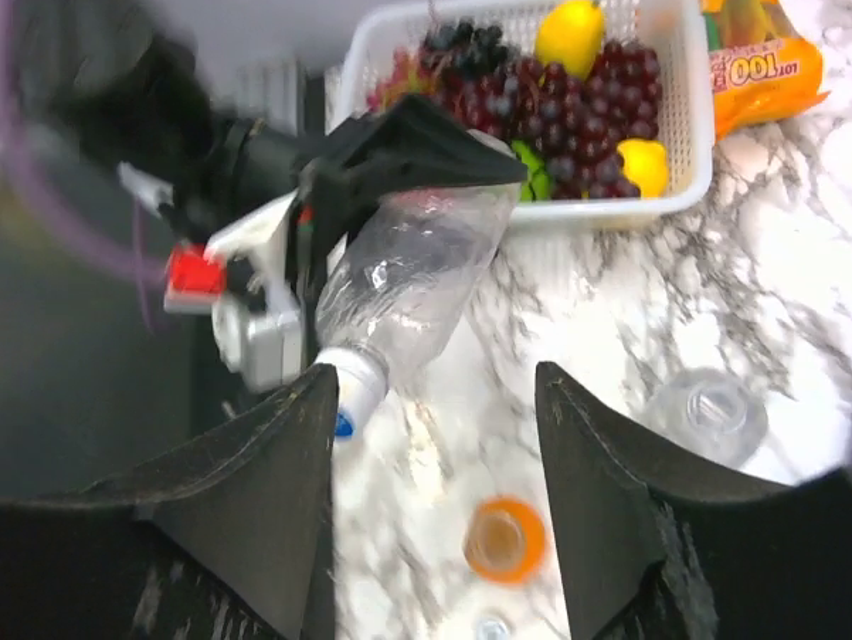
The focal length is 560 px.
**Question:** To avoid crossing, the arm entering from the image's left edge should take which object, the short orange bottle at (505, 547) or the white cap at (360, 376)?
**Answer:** The white cap.

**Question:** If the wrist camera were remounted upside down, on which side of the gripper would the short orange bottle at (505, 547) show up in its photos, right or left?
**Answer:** Left.

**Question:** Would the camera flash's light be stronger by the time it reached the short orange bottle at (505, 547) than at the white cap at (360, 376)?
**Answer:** No.

